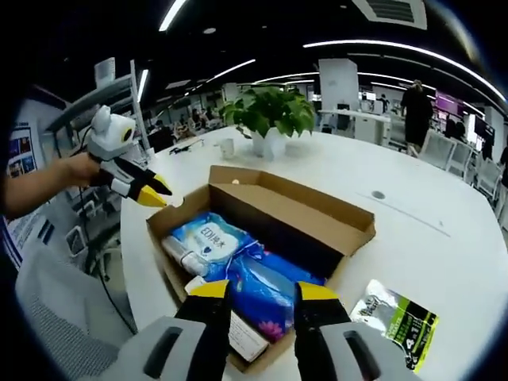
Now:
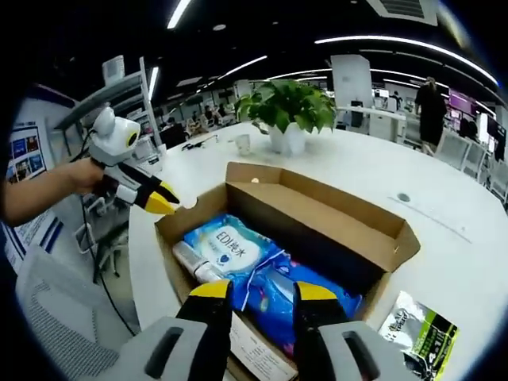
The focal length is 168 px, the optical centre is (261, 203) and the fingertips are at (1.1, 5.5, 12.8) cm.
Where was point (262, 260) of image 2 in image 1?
[238, 248]
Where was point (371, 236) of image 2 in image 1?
[339, 228]
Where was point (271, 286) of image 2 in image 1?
[245, 269]
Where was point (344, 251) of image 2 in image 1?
[312, 241]
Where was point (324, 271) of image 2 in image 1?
[292, 258]
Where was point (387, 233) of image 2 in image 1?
[356, 226]
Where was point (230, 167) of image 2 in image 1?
[213, 169]
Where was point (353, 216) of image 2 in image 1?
[324, 212]
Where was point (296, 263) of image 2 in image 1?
[269, 252]
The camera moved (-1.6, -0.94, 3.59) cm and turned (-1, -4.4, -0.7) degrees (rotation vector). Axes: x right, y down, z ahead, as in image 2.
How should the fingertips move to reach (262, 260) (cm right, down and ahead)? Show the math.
Match in image 1: (238, 248)
Lens distortion: small
Corrected for the turn = (238, 248) rotated by (1, 4.4, 0.7) degrees = (251, 244)
Disparity in y = 244 - 260 = -16 px
Pixels from centre = 244 - 203 = 41 px
Depth = (focal length * move down - pixels from centre * move ahead) / disparity = (168 * (-0.94) - 41 * 3.59) / (-16) = (-157.92 - 147.19) / (-16) = -305.11 / (-16) = 19.1 cm
Right of the camera = (x - centre x) * depth / focal length = (262 - 261) * 19.1 / 168 = 0.1 cm
Down from the camera = (y - centre y) * depth / focal length = (260 - 203) * 19.1 / 168 = 6.5 cm
Offset = (right, down, depth) - fingertips = (0.1, 6.5, 19.1) - (1.1, 5.5, 12.8) = (-1.0, 1.0, 6.3) cm
Between the fingers? no
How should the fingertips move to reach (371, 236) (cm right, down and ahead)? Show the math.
Match in image 1: (339, 228)
Lens distortion: too large to triangulate
Depth ~ 20.3 cm
Right of the camera ~ 16.0 cm
Down from the camera ~ 4.7 cm
Offset = (right, down, depth) - fingertips = (16.0, 4.7, 20.3) - (1.1, 5.5, 12.8) = (14.9, -0.8, 7.5) cm
Between the fingers? no
